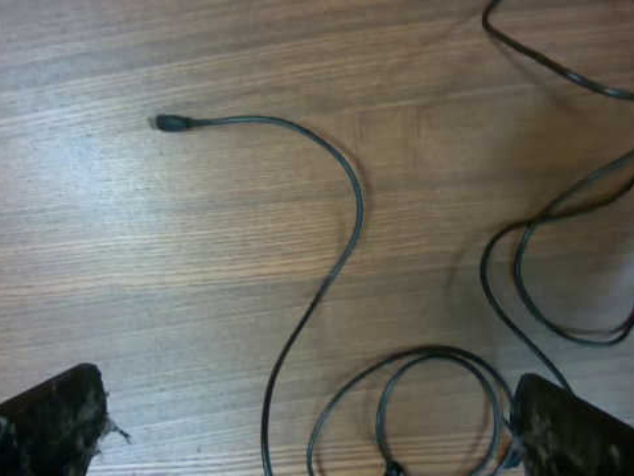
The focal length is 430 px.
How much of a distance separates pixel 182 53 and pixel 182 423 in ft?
0.784

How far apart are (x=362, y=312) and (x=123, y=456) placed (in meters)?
0.193

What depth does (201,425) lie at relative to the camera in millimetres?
291

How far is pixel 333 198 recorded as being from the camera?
0.270m

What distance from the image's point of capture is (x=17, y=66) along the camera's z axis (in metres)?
0.250

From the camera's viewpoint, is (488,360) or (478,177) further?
(488,360)

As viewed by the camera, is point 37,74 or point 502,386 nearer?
point 37,74

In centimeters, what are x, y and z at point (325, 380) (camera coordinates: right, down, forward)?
(0.6, 9.6, 28.9)

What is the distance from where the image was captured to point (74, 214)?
26.5 cm

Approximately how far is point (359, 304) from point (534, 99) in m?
0.169

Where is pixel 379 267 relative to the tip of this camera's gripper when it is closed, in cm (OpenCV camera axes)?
(4.2, -1.5, 18.3)

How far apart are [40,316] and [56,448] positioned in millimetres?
234

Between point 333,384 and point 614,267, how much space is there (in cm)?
20.4

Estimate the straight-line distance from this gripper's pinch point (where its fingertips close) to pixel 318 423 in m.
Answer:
0.219

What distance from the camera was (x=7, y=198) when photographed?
0.261 metres

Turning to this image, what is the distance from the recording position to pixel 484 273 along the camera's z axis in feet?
0.922

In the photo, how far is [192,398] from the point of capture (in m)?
0.287

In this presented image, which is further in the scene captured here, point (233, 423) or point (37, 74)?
point (233, 423)

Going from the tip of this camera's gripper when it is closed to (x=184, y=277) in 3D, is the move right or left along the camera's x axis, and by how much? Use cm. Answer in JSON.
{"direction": "left", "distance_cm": 8.3}

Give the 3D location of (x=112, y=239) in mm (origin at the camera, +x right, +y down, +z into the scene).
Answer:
(-128, 1, 268)

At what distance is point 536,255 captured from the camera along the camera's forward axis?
282mm

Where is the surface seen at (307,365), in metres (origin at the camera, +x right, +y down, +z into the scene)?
(-0.007, 0.085, 0.287)

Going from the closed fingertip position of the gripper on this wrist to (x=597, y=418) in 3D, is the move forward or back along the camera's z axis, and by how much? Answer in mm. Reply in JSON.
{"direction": "back", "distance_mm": 24}

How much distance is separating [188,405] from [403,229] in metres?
0.186

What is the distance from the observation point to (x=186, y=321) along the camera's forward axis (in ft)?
0.914
